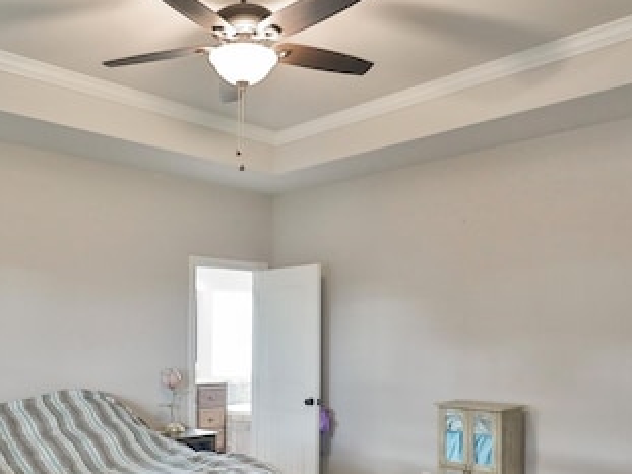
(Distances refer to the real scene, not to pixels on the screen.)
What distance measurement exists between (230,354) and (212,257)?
254cm

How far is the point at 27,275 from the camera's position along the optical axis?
4.04m

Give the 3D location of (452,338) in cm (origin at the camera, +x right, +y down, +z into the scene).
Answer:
(93, 73, 464)

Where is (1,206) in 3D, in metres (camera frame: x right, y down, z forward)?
(-2.05, -0.20, 3.97)

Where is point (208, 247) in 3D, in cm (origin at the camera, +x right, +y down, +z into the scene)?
(-90, 9, 524)

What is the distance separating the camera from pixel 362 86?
4230mm

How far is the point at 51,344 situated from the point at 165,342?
0.95 m

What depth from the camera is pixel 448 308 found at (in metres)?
4.69

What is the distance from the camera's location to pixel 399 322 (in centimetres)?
492

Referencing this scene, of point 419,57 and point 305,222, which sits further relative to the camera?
point 305,222

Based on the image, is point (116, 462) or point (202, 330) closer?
point (116, 462)

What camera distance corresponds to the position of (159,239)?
489 centimetres

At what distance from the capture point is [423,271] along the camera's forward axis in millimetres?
4845

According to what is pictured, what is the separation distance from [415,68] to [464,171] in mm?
1007

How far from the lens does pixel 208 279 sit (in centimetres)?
739

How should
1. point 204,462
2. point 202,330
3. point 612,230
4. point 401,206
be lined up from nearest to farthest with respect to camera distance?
1. point 204,462
2. point 612,230
3. point 401,206
4. point 202,330

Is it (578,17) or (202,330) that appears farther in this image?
(202,330)

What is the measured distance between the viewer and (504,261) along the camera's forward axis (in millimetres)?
4476

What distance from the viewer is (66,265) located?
427cm

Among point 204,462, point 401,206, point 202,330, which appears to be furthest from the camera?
point 202,330

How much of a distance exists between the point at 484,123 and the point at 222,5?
1744 millimetres

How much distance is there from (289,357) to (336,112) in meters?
1.96

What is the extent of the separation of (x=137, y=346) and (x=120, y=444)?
1021 millimetres
